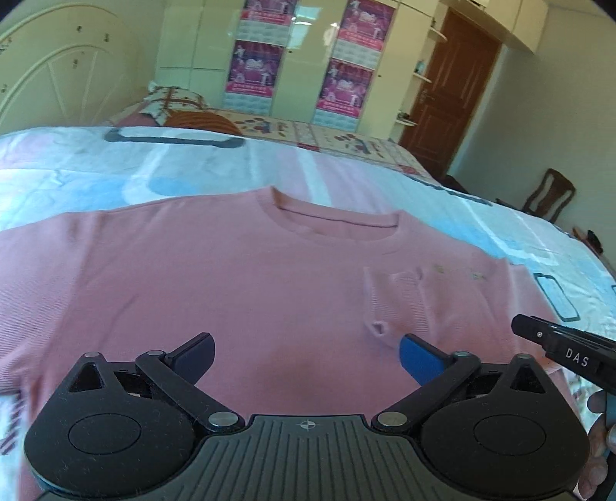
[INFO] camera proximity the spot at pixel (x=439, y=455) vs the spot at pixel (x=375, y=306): the spot at pixel (x=439, y=455)
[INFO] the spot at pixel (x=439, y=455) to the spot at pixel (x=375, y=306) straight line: 16.7 cm
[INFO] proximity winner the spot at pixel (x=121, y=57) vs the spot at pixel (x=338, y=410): the spot at pixel (x=338, y=410)
